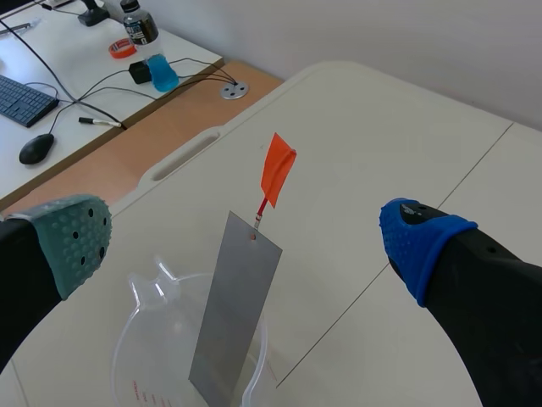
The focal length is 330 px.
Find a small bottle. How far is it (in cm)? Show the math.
Location: (140, 25)
Edges: (137, 49), (159, 38)
Size in the image = sqrt((159 - 137)^2 + (49 - 38)^2) = 25 px
Real size ≈ 6.0 cm
Distance from the camera = focal length * real size / size in the image = 330 * 6.0 / 25 = 79.2 cm
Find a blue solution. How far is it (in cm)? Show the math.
Location: (164, 76)
Edges: (152, 78), (171, 68)
Size in the image = sqrt((171 - 152)^2 + (78 - 68)^2) = 21 px
Real size ≈ 5.9 cm
Distance from the camera = focal length * real size / size in the image = 330 * 5.9 / 21 = 92.7 cm
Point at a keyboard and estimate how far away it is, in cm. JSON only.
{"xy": [23, 103], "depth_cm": 95.1}
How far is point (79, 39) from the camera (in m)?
1.184
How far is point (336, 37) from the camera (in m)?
0.636
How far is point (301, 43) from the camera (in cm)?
71.8
